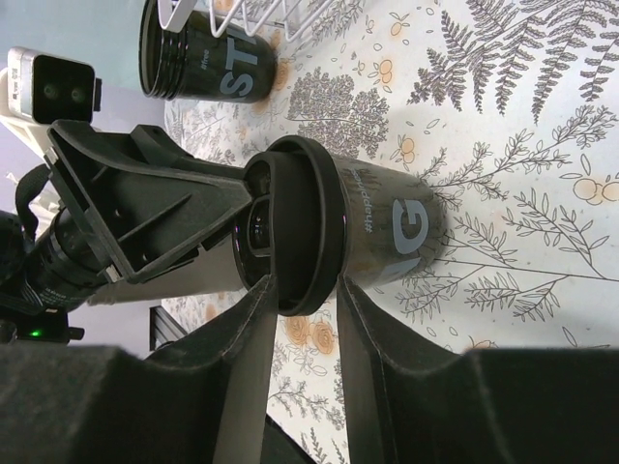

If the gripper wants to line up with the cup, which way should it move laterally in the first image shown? Left.
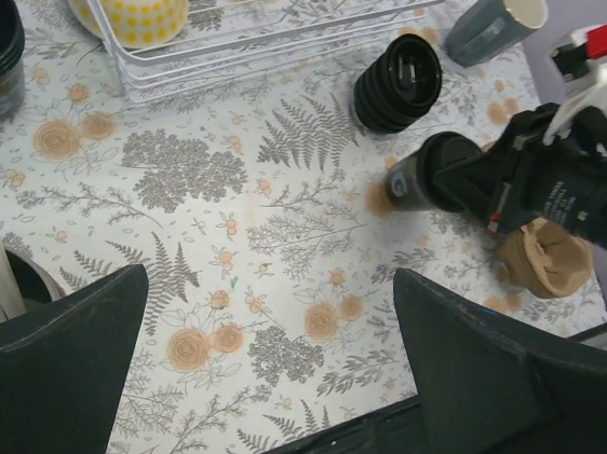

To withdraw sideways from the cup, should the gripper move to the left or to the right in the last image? Left.
